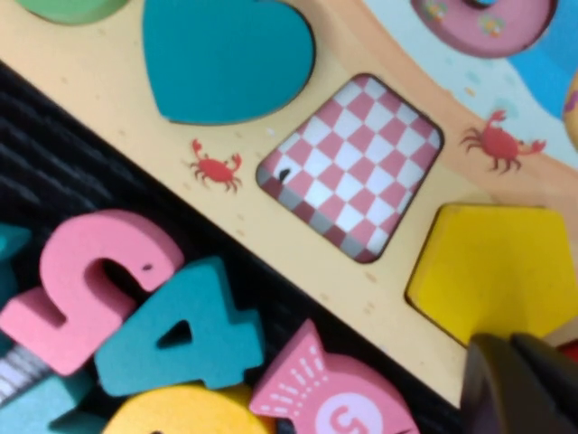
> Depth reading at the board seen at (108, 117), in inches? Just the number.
4.8
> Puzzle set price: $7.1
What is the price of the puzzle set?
$7.1
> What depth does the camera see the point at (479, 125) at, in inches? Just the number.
4.8
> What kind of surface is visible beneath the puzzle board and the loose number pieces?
They are on a dark, black surface with a ridged or grained look.
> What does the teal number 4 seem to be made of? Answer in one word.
Wood
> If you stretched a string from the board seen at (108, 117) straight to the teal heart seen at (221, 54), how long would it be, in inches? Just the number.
1.2
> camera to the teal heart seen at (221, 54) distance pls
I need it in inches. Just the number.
4.5
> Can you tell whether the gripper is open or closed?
No, it's not clear
